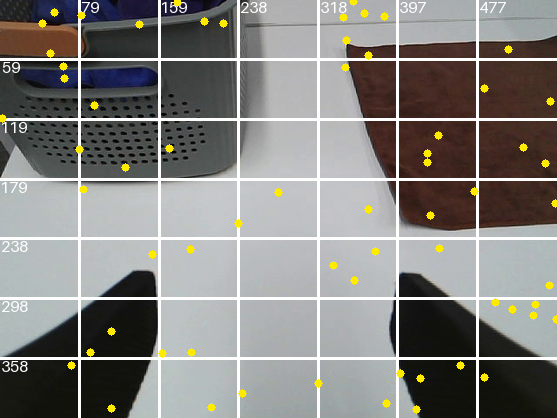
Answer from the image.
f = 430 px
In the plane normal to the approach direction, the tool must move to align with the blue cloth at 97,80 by 0.158 meters left and 0.026 meters up.
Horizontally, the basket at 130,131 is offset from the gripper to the left.
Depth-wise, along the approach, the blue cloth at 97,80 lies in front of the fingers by 0.301 meters.
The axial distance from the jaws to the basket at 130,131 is 0.301 meters.
